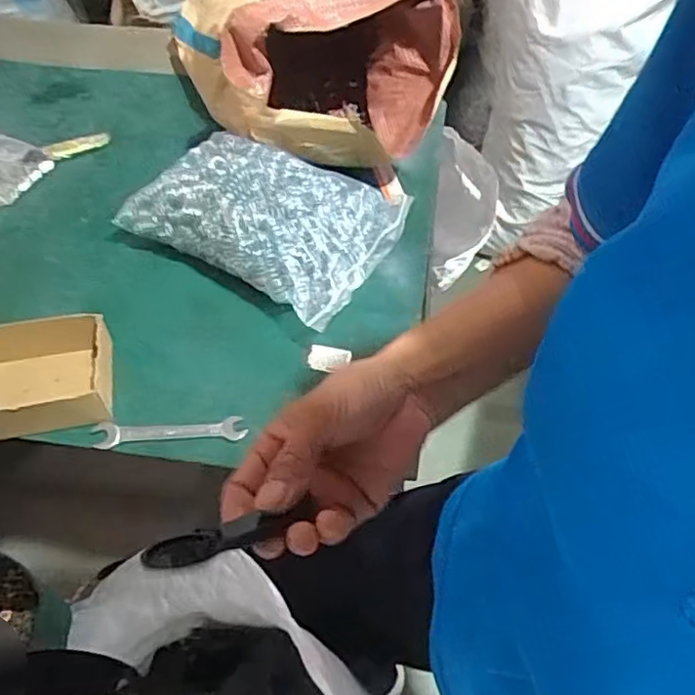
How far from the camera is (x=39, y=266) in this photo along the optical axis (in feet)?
2.21

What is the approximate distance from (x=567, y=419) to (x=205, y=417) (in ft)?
1.38

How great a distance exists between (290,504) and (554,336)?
0.480ft

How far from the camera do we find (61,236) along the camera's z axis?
27.45 inches

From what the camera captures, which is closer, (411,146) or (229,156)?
(229,156)

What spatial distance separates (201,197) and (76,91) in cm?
30.5

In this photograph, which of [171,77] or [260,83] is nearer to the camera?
[260,83]

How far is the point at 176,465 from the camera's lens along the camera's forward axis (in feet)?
1.86

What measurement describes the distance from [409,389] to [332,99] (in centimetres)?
69.3

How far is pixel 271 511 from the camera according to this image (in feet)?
1.00

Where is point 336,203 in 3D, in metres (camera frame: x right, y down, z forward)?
(-0.012, -0.154, 0.690)

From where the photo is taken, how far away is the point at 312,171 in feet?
2.25

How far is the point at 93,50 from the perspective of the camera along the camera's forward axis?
86.6 cm

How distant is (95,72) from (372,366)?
67.8cm

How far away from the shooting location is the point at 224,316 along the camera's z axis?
0.67m

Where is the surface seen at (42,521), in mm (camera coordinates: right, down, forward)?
(-253, 145, 535)

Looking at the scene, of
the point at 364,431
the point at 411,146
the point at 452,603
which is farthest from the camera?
the point at 411,146

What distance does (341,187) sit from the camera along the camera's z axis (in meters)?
0.69

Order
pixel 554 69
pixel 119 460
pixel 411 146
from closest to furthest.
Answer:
1. pixel 119 460
2. pixel 411 146
3. pixel 554 69

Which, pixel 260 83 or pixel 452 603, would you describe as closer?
pixel 452 603

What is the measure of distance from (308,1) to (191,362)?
37.7 cm

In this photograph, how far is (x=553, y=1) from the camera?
4.270 feet

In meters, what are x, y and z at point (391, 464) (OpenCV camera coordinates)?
(0.024, 0.064, 0.353)
